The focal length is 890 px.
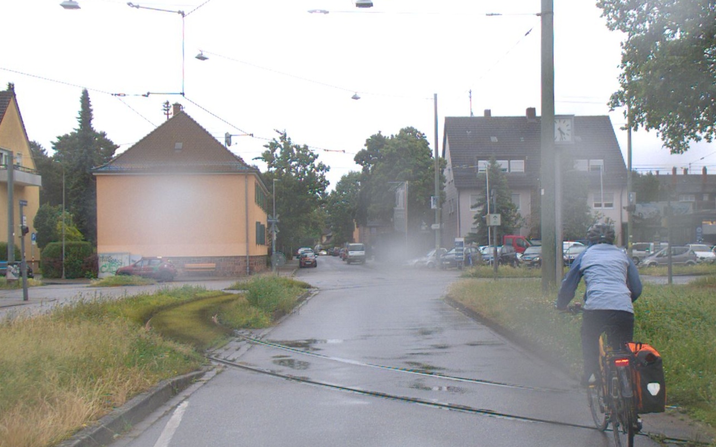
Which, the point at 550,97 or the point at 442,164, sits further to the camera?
the point at 442,164

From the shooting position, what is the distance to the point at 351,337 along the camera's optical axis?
51.9 feet

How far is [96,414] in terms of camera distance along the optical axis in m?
7.61

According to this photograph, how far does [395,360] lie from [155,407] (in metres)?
4.47

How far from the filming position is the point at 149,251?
60147mm

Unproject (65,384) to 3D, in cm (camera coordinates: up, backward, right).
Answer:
(-137, -808, -261)

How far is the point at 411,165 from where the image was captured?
78.1 meters

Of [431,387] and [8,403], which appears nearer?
[8,403]

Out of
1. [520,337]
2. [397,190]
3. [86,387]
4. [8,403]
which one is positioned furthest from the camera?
[397,190]

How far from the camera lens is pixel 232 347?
14.2 metres

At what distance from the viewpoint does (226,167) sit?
199 ft

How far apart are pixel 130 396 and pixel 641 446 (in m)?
4.75

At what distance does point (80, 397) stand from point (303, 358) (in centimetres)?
504

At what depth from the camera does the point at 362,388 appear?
32.6ft

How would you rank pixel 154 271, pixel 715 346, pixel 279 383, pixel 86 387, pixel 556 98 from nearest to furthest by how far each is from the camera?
pixel 86 387
pixel 715 346
pixel 279 383
pixel 556 98
pixel 154 271

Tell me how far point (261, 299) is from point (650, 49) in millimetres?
15925

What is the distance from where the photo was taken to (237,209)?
199 feet

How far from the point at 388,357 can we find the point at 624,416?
6.94m

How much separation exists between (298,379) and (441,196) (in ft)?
220

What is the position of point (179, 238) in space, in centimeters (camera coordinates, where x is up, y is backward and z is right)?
(-96, -6030, -1187)

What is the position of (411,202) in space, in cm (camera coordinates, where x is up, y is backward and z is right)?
(170, -7748, 460)

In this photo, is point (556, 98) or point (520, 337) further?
point (556, 98)

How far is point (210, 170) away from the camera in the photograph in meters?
60.5
